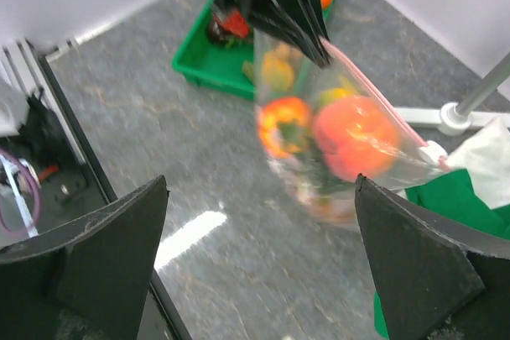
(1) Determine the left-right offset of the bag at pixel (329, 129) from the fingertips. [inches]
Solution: right by 2.4 in
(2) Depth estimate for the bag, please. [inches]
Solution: 12.0 in
